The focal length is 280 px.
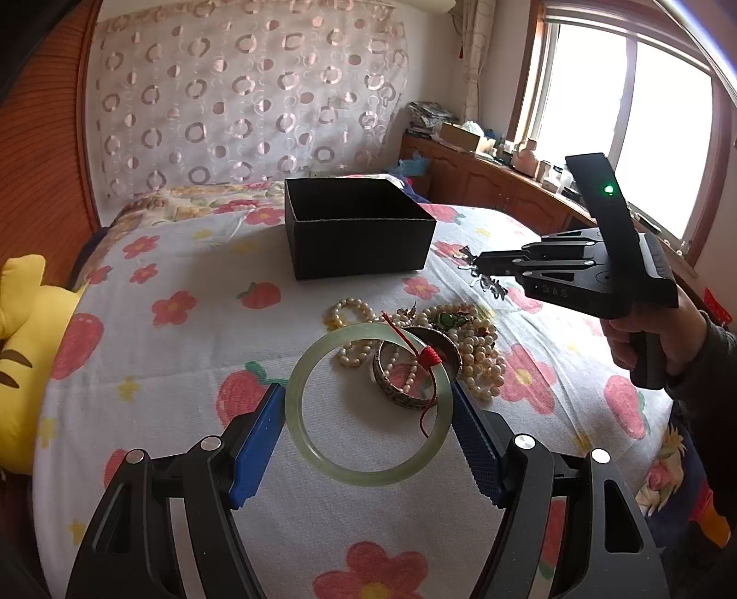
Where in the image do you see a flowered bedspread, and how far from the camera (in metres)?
(161, 359), 0.157 metres

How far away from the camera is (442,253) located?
1.046ft

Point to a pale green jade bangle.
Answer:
(318, 457)

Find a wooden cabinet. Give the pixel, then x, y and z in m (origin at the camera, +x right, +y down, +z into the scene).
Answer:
(506, 193), at (0.772, -0.669, 1.344)

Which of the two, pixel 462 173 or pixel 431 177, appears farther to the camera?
pixel 431 177

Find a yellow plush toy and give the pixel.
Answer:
[19,332]

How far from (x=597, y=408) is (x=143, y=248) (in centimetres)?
49.9

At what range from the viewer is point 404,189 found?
4.259 ft

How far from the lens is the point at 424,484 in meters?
0.13

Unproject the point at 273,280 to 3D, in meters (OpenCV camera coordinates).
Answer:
(-0.082, -0.029, 0.237)

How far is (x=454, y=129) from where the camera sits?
1550 mm

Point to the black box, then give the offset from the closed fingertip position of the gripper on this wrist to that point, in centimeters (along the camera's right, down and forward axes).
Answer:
[354,239], offset (-1.0, -9.6, 9.8)

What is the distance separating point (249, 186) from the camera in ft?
3.80

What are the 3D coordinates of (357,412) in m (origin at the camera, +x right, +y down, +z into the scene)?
(-0.006, 0.057, 0.158)

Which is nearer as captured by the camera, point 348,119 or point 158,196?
point 158,196

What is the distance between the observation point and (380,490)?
124 millimetres

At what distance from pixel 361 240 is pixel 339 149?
2009 millimetres

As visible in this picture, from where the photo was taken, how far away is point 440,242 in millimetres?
338

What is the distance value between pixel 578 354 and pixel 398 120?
2279 millimetres

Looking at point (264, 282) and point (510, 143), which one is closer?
point (264, 282)

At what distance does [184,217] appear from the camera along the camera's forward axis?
846 mm

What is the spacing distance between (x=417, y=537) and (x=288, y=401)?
0.09 meters
